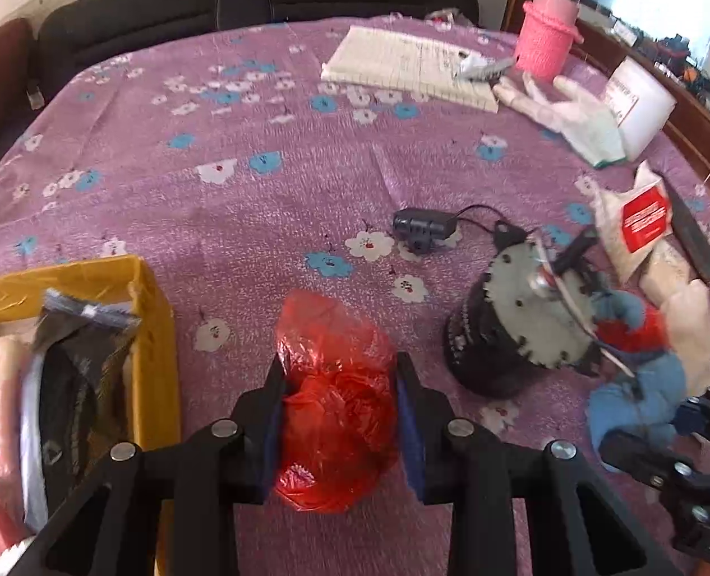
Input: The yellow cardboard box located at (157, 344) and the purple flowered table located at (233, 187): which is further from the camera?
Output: purple flowered table
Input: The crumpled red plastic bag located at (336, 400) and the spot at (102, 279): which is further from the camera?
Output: spot at (102, 279)
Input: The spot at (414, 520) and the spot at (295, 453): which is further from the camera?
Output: spot at (414, 520)
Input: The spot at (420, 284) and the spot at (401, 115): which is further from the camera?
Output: spot at (401, 115)
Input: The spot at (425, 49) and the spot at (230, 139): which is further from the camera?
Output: spot at (425, 49)
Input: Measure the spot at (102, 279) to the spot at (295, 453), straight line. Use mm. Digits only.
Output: 120
